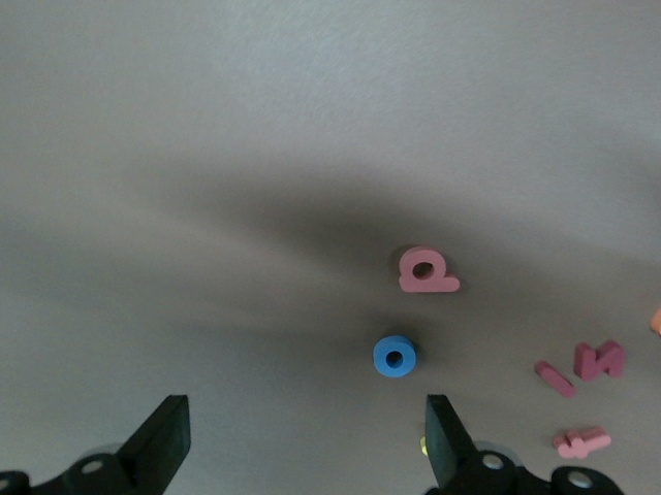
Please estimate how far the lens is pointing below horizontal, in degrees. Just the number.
72

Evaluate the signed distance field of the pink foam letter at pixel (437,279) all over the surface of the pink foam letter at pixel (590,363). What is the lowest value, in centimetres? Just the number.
8.5

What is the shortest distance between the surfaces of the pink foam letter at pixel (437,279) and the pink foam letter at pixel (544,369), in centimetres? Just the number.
7.6

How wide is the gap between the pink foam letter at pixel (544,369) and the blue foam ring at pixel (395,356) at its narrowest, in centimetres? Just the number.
7.5

